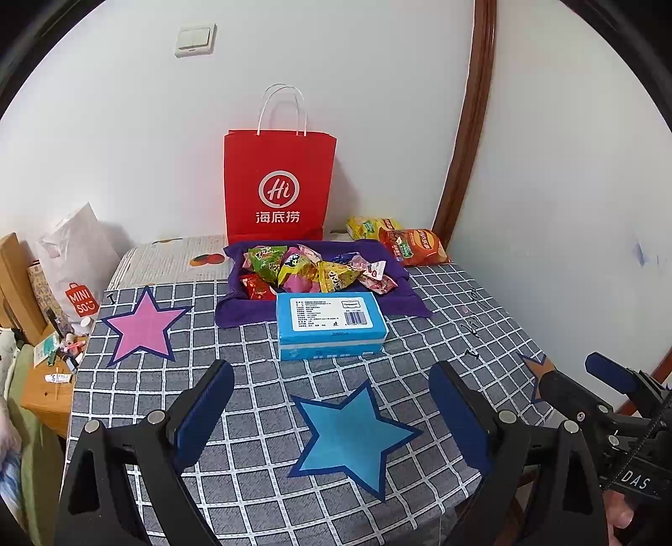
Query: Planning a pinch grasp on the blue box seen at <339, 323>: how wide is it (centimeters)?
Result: Somewhere near 9.8 cm.
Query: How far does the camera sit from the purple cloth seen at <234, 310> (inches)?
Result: Maybe 15.6 in.
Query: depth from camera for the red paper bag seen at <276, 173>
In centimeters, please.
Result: The camera is 47.6 cm from the red paper bag seen at <276, 173>.
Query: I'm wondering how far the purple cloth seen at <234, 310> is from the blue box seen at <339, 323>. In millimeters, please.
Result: Looks like 171 mm.
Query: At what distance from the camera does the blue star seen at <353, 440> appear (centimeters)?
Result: It's roughly 28.0 cm from the lens.
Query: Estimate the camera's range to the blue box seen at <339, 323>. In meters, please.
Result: 0.363 m from the camera.
